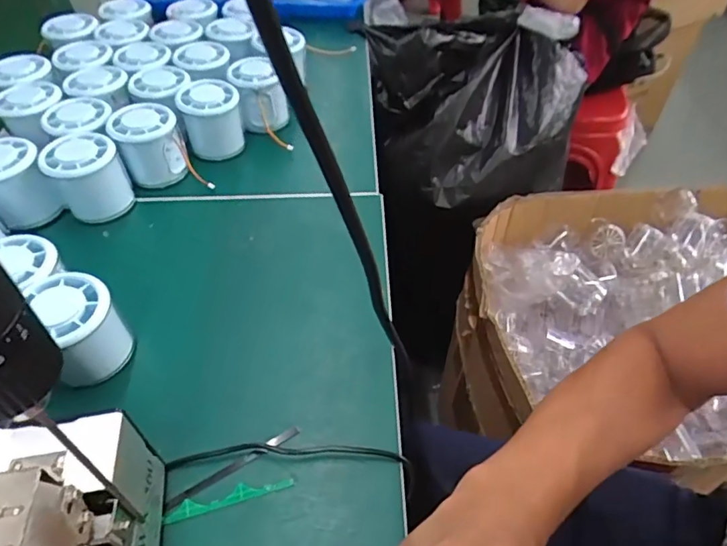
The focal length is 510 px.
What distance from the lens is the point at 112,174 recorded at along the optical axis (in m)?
0.459

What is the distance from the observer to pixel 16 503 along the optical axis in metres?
0.214

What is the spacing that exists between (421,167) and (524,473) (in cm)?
54.3

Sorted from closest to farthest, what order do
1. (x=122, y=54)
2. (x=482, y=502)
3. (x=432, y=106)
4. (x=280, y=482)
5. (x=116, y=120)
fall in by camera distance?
1. (x=482, y=502)
2. (x=280, y=482)
3. (x=116, y=120)
4. (x=122, y=54)
5. (x=432, y=106)

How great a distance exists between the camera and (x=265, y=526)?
0.976 ft

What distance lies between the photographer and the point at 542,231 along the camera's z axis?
2.692 ft

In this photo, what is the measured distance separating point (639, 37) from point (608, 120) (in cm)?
18.0

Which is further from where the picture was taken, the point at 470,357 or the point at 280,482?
the point at 470,357

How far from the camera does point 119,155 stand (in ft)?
1.525

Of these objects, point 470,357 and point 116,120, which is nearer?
point 116,120

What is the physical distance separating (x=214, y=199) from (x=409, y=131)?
360mm

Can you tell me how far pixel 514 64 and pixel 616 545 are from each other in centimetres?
77.4

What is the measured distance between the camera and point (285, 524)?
29.8 cm

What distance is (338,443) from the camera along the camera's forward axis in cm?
32.5

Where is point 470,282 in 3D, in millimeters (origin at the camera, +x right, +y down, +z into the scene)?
(165, 15, 767)

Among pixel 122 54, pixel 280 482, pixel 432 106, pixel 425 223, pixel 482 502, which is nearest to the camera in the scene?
pixel 482 502

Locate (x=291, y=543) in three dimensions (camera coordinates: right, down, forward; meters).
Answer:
(-0.040, 0.153, 0.292)

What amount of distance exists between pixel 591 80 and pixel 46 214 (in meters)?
1.047

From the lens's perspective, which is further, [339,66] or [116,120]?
[339,66]

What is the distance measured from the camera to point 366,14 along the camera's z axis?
74.7 cm

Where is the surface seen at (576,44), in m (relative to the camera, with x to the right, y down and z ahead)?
(0.391, -0.418, 0.901)

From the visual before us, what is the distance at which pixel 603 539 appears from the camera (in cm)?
39.0

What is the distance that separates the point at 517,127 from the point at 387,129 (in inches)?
8.56
